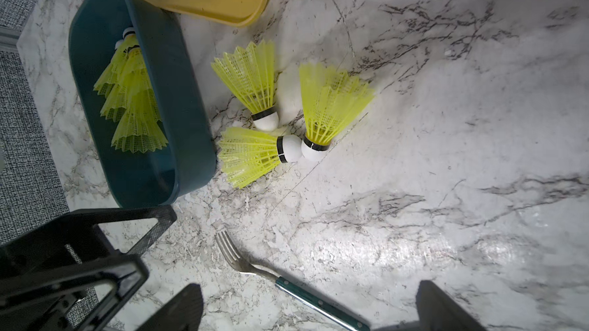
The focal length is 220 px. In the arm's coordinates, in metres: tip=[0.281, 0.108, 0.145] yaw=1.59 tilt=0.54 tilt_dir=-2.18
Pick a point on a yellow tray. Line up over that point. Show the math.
Yellow tray: at (211, 1)
Where the gripper would land: (370, 207)
Error right in the picture ≈ -0.188 m
Error up in the picture ≈ 0.207 m
Picture right, in the arm's axes = (cos(yaw), sin(yaw)) = (cos(1.59), sin(1.59)) = (-0.019, 1.000)
Picture up, in the arm's axes = (-sin(yaw), cos(yaw)) = (-1.000, -0.019)
Move = error right × picture right + error up × picture up = -0.188 × (-0.019, 1.000) + 0.207 × (-1.000, -0.019) = (-0.203, -0.192) m
New position = tip + move = (0.281, 0.108) + (-0.203, -0.192) = (0.078, -0.084) m
Length of the move = √((-0.203)² + (-0.192)²) = 0.279 m
Lined up before the move (within 0.02 m)? 0.279 ≥ 0.02, so no
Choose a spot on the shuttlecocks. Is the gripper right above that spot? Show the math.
Shuttlecocks: at (133, 84)
Where the gripper would land: (370, 207)
Error right in the picture ≈ -0.271 m
Error up in the picture ≈ 0.118 m
Picture right, in the arm's axes = (cos(yaw), sin(yaw)) = (cos(1.59), sin(1.59)) = (-0.019, 1.000)
Picture up, in the arm's axes = (-sin(yaw), cos(yaw)) = (-1.000, -0.019)
Move = error right × picture right + error up × picture up = -0.271 × (-0.019, 1.000) + 0.118 × (-1.000, -0.019) = (-0.113, -0.273) m
New position = tip + move = (0.281, 0.108) + (-0.113, -0.273) = (0.168, -0.165) m
Length of the move = √((-0.113)² + (-0.273)²) = 0.295 m
Lined up (within 0.02 m)? 0.295 ≥ 0.02, so no
